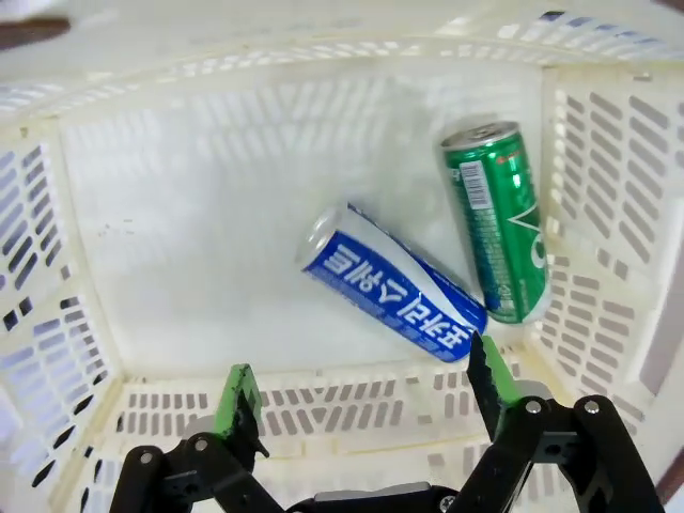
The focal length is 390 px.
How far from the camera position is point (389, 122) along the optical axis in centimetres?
24.0

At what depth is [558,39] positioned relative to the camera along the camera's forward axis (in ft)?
0.403

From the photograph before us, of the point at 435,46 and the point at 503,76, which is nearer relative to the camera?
the point at 435,46

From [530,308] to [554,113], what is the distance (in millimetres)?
137

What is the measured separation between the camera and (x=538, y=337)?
290mm

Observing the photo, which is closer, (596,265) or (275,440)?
(596,265)

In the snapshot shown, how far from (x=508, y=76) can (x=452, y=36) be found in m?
0.111

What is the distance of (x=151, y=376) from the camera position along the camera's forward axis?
312 mm

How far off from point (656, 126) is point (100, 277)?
1.262 feet

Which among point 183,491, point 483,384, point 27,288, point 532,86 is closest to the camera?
point 183,491

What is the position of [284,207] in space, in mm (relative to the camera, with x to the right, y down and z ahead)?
(-40, -38, 261)

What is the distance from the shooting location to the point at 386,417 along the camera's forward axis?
0.267 meters

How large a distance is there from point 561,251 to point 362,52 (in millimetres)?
191

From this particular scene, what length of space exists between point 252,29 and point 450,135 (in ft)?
0.550

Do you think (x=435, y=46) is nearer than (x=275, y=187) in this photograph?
Yes

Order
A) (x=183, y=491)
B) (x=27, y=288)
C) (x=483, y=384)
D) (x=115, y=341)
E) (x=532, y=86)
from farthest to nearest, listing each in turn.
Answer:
1. (x=115, y=341)
2. (x=532, y=86)
3. (x=27, y=288)
4. (x=483, y=384)
5. (x=183, y=491)

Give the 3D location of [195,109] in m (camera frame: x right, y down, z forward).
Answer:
(-0.098, -0.101, 0.230)

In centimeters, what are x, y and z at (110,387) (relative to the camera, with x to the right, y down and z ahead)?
(-20.3, 10.8, 28.5)

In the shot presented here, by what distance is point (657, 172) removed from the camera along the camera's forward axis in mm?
146

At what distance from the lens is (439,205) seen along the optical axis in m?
0.264

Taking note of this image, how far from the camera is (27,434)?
0.169 metres

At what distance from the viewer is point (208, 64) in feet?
0.634

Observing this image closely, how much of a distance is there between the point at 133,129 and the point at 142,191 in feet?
0.149
